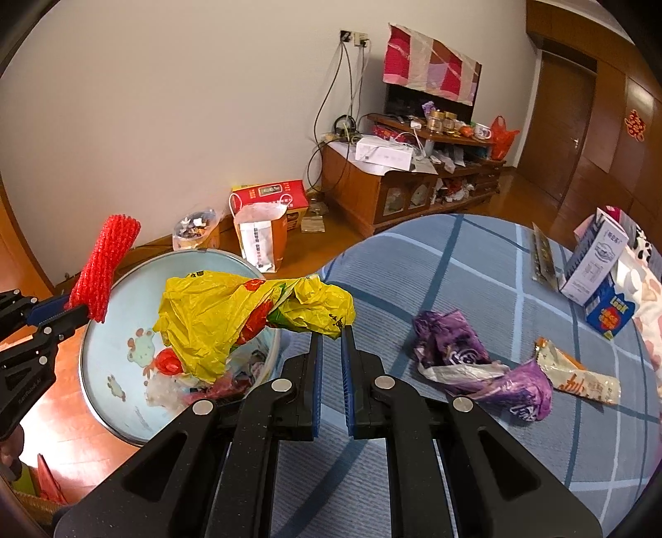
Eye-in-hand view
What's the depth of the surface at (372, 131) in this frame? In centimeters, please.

about 136.4 cm

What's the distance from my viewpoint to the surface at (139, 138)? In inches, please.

about 31.3 in

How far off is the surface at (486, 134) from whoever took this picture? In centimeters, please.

about 128.7 cm

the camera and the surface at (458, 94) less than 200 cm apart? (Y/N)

Y

